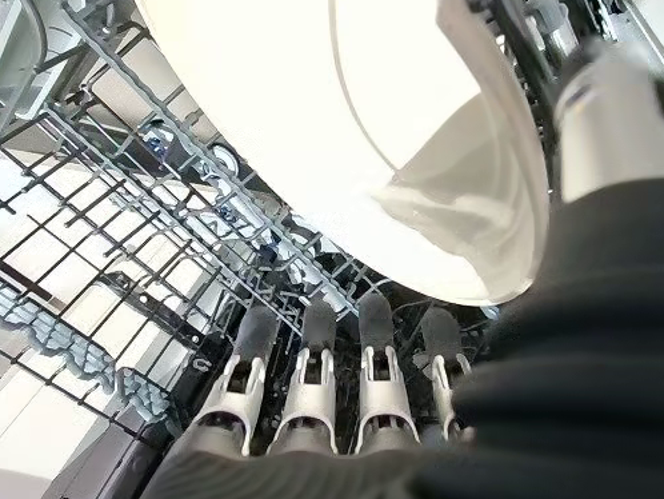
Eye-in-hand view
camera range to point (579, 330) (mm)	55
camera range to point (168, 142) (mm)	312
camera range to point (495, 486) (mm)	50
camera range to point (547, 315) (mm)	59
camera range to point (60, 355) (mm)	376
